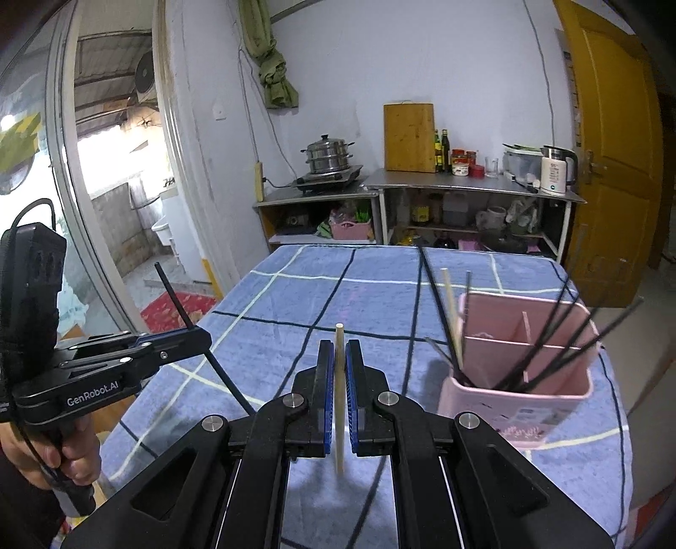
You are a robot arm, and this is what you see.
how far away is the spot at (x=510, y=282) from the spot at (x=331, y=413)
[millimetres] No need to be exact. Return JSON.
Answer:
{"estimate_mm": 511}
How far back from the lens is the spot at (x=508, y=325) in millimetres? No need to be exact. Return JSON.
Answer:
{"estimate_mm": 229}
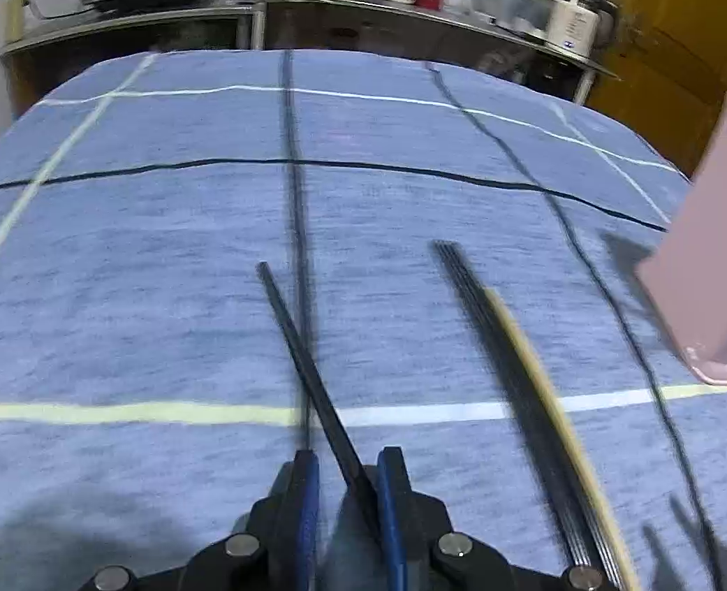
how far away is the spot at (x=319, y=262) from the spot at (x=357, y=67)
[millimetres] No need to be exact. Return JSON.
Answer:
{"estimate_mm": 329}
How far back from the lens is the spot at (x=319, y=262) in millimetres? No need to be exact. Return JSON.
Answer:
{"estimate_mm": 186}
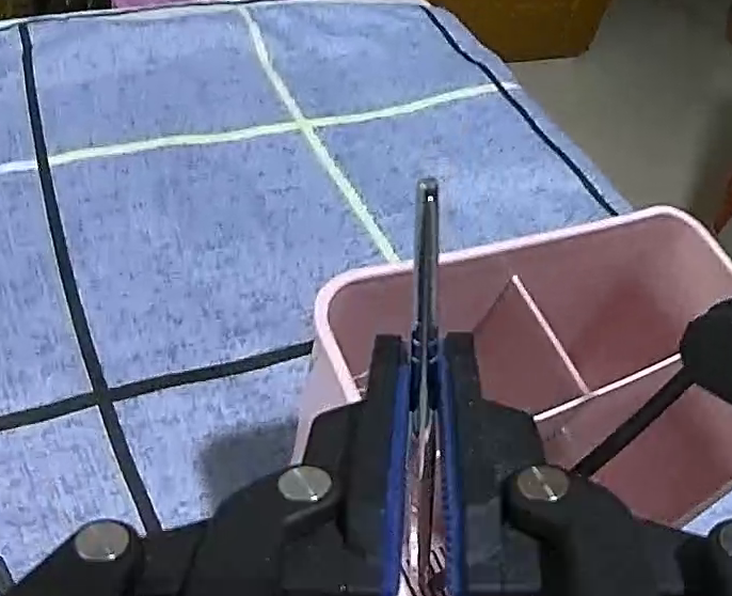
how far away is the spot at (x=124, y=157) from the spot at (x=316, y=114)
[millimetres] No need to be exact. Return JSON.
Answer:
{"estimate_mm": 132}
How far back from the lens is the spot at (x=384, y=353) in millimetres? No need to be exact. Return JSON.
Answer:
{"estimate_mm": 116}
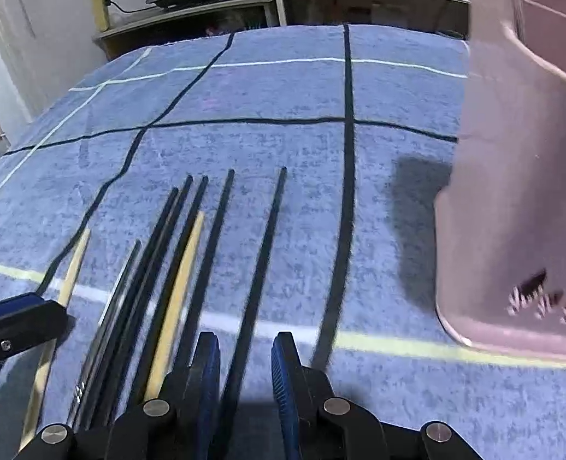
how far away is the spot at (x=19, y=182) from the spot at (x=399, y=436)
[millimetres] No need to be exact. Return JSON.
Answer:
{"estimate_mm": 345}
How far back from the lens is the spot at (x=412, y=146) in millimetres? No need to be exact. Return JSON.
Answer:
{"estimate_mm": 208}
